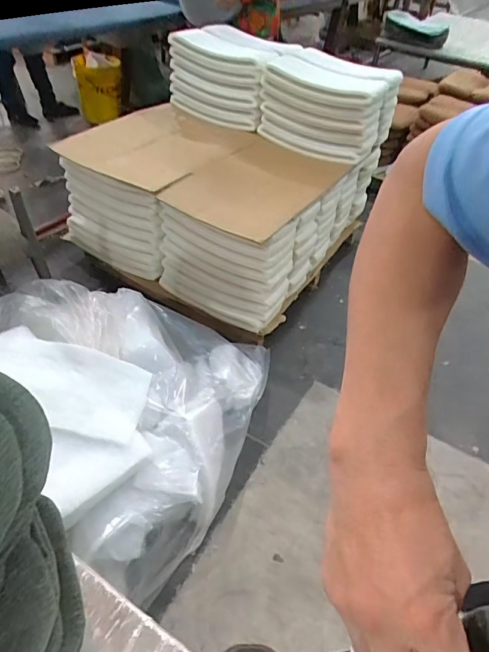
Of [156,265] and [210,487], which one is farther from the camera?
[156,265]

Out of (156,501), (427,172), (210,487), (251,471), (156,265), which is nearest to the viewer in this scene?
(427,172)

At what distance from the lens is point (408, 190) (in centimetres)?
33.1

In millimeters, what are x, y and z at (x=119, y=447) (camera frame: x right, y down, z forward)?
(-300, 293, 1079)

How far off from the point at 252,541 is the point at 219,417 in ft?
1.12

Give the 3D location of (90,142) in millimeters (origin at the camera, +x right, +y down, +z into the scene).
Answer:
(-552, -660, 1614)

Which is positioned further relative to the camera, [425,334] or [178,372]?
[178,372]

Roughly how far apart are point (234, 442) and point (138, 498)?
1.157ft

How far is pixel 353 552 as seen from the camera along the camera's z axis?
28.1cm

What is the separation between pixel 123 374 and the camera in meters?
1.25

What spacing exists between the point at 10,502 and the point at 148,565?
87.0cm

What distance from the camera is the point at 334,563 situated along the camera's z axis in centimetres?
28.9

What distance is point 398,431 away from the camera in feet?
0.97

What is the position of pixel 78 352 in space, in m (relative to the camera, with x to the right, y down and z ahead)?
(-0.452, 0.071, 1.225)

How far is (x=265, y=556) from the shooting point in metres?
1.19

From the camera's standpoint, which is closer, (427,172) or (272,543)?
(427,172)

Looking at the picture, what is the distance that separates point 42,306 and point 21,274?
0.66 metres

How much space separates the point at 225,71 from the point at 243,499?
1.72 metres

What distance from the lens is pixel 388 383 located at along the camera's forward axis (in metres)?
0.31

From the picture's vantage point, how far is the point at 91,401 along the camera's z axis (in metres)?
1.15

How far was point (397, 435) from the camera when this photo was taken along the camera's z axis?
295mm

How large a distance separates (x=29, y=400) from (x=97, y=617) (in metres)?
0.22

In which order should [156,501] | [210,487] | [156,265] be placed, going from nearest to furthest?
[156,501], [210,487], [156,265]
